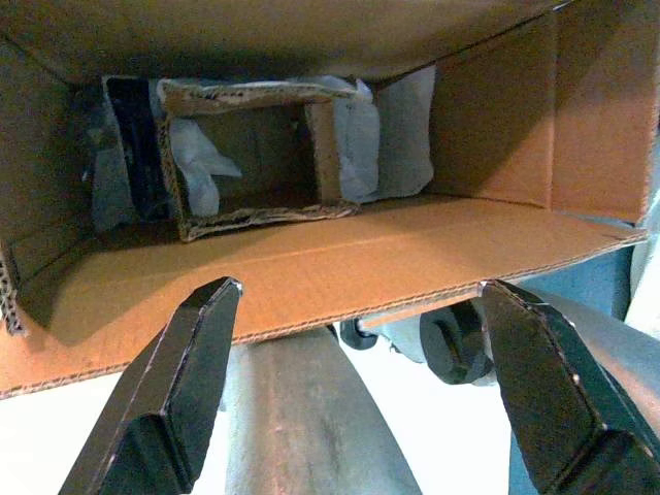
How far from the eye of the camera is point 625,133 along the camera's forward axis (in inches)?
11.95

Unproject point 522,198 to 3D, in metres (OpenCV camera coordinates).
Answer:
(0.183, -0.047, 0.404)

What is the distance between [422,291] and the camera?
0.230 m

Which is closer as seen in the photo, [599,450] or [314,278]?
[599,450]

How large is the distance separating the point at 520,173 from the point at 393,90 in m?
0.222

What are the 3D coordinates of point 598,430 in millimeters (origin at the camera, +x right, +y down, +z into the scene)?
(41, 29, 65)

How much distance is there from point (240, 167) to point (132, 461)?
484 millimetres

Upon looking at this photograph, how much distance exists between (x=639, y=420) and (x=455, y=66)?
46.7cm

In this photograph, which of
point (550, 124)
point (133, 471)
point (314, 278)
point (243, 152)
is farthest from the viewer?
point (243, 152)

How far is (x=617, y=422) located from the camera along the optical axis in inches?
2.53

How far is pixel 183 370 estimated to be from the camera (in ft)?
0.239

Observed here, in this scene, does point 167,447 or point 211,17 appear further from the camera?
point 211,17

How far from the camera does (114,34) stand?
0.279m

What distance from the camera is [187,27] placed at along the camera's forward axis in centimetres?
28.0

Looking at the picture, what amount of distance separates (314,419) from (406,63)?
41.6 cm

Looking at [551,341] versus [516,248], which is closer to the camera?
[551,341]

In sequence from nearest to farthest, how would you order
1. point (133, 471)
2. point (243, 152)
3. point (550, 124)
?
point (133, 471), point (550, 124), point (243, 152)

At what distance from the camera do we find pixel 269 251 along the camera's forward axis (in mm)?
322

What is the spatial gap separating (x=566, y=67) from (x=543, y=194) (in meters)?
0.107

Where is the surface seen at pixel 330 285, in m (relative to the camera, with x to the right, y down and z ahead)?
(-0.002, 0.022, 0.243)

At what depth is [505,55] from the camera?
15.36 inches

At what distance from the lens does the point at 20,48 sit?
0.286 metres
